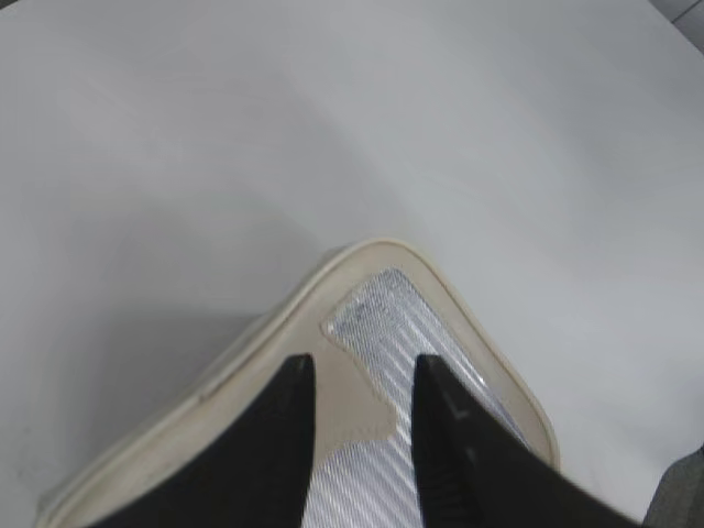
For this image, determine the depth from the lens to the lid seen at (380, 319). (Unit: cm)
about 22.7 cm
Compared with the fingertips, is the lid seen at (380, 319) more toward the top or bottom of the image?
top
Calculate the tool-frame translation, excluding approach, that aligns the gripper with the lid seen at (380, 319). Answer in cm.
right 0.8 cm, down 3.4 cm
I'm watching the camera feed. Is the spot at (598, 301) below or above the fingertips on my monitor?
above
